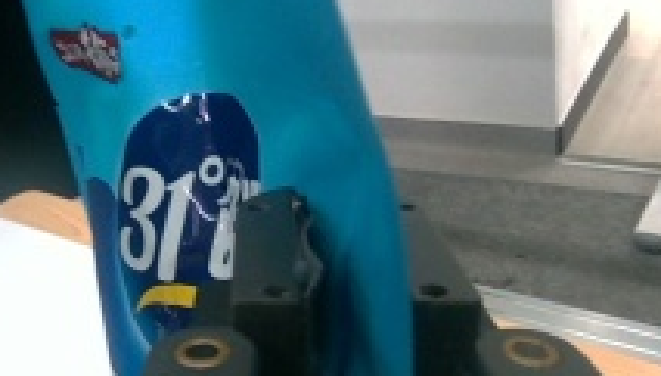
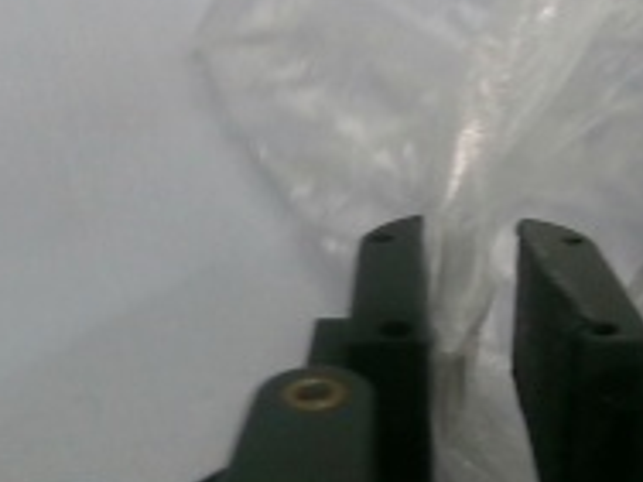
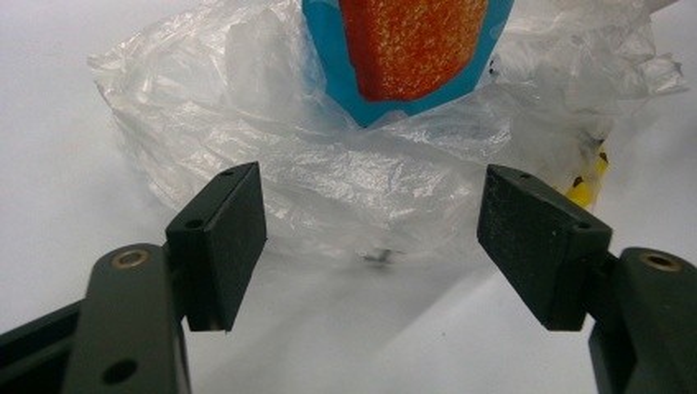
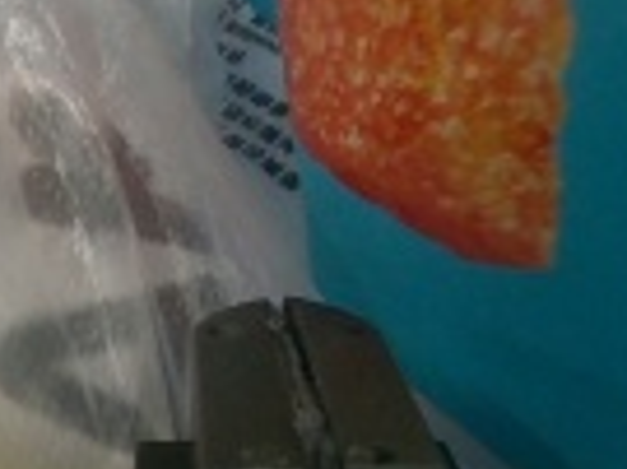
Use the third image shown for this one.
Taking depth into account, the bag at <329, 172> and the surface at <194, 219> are 10 cm apart.
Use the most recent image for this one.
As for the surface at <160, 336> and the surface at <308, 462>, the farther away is the surface at <160, 336>.
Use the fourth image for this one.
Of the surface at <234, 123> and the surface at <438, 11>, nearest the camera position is the surface at <438, 11>.
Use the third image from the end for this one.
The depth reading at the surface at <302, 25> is 14 cm.
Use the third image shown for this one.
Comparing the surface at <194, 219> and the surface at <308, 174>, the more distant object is the surface at <308, 174>.
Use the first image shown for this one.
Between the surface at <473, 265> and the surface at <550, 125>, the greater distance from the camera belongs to the surface at <550, 125>.
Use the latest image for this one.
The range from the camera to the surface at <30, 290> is 12 cm.
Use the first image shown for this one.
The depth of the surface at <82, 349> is 44 cm.
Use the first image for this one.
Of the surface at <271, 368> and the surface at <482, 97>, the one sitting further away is the surface at <482, 97>.
